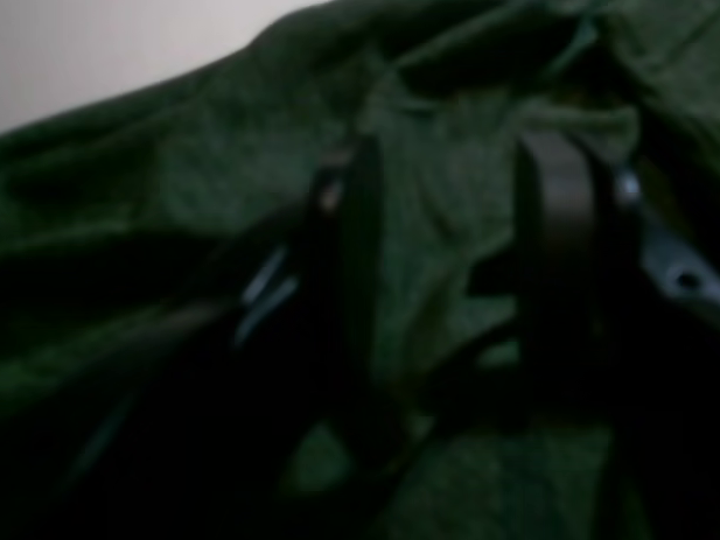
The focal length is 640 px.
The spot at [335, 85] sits 15.8 cm from the camera.
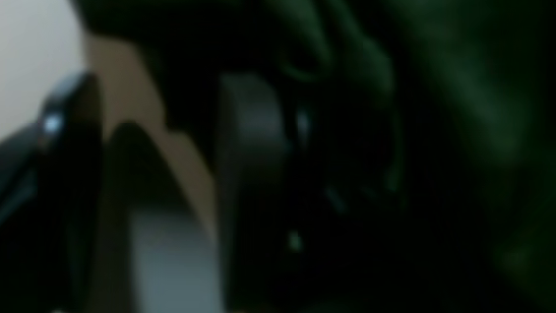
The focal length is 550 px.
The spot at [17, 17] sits 11.8 cm from the camera.
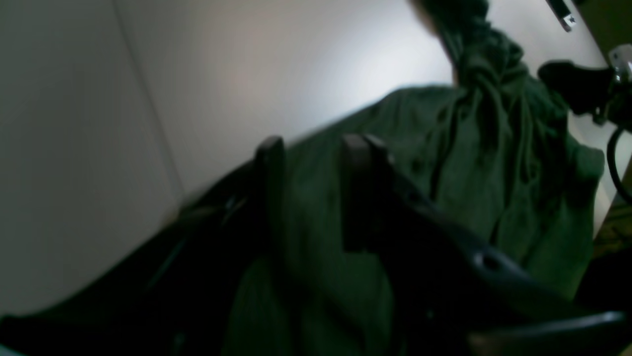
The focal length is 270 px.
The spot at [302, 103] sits 22.4 cm from the camera.
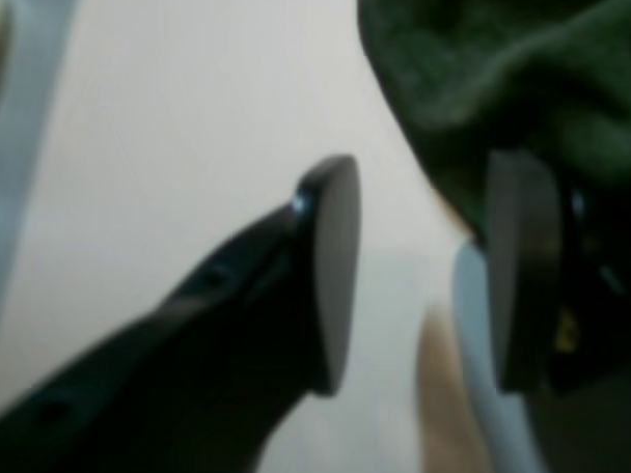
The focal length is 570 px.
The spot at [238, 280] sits 8.3 cm from the camera.
